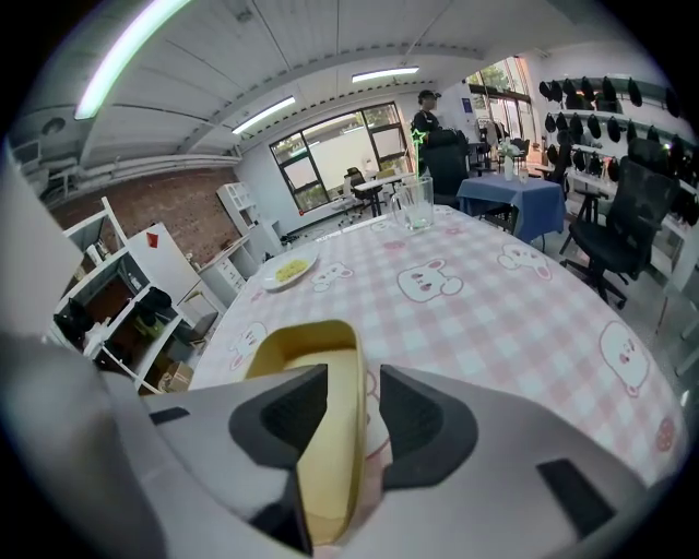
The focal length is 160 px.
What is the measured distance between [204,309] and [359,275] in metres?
1.888

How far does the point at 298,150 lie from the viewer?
3.565 meters

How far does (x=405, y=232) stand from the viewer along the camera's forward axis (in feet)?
1.201

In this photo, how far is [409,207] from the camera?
0.330 meters

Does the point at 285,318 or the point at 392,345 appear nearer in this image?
the point at 392,345

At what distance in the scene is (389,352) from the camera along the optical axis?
0.543 feet

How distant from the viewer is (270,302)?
338 mm

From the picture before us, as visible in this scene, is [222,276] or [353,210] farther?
[353,210]

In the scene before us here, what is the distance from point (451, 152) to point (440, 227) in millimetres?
1826

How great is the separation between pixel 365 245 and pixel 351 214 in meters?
4.032

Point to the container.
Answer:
[344,395]

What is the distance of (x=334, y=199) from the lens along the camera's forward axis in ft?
14.436

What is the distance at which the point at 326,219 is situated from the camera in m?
4.549

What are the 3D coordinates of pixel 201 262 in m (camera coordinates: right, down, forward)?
(-2.485, -0.334, 2.168)

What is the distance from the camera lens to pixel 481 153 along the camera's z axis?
3230mm

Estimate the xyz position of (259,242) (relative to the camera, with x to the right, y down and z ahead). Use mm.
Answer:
(-1988, -856, 3235)

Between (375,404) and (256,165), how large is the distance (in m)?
5.349
